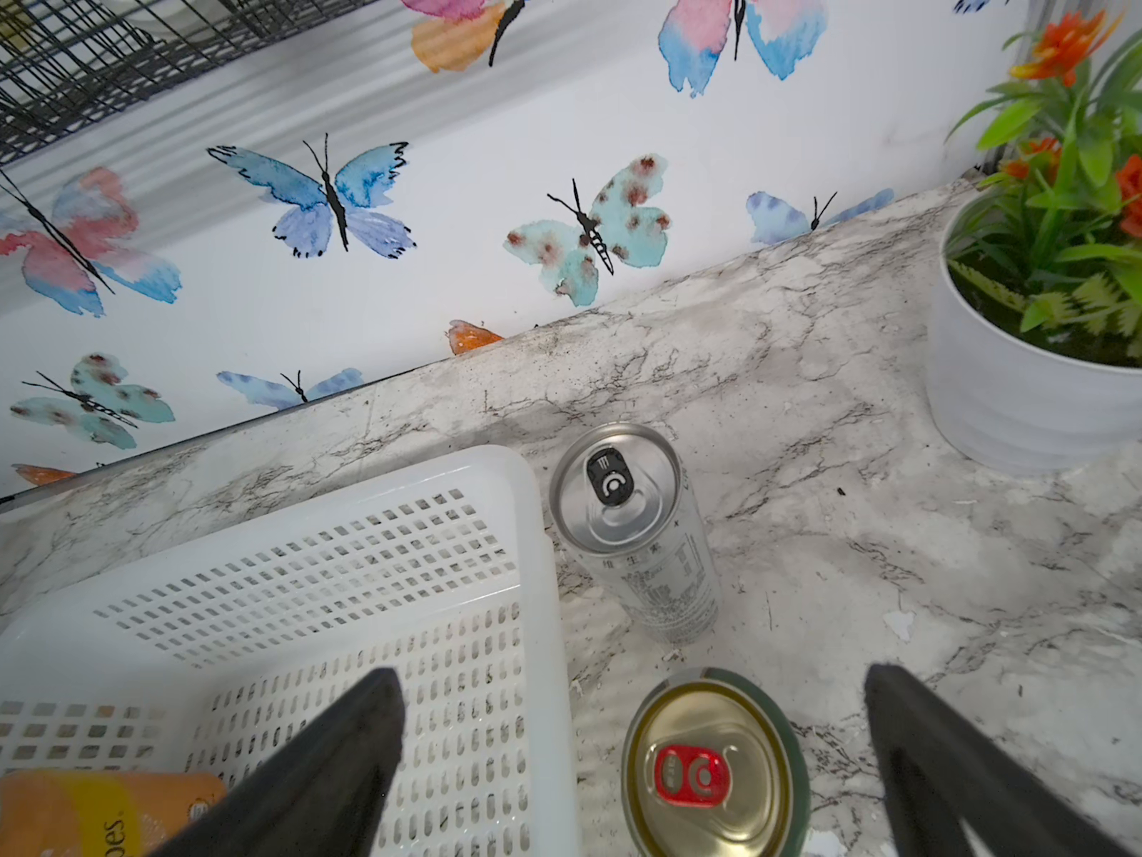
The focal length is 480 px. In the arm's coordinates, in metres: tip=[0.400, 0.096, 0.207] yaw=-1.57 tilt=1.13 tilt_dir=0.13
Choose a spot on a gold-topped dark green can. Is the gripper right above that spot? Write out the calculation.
Gold-topped dark green can: at (714, 765)
Going straight down, the gripper lands at: (689, 747)
Offset right in the picture ≈ 0.008 m
Offset up in the picture ≈ -0.004 m
Picture right, in the arm's axes = (cos(yaw), sin(yaw)) = (cos(-1.57), sin(-1.57)) = (0.001, -1.000)
Picture up, in the arm's axes = (-sin(yaw), cos(yaw)) = (1.000, 0.001)
Move = offset right × picture right + offset up × picture up = 0.008 × (0.001, -1.000) + (-0.004) × (1.000, 0.001) = (-0.004, -0.008) m
New position = tip + move = (0.400, 0.096) + (-0.004, -0.008) = (0.396, 0.088) m
Distance to move = √((-0.004)² + (-0.008)²) = 0.009 m
Lined up (within 0.02 m)? 0.009 < 0.02, so yes
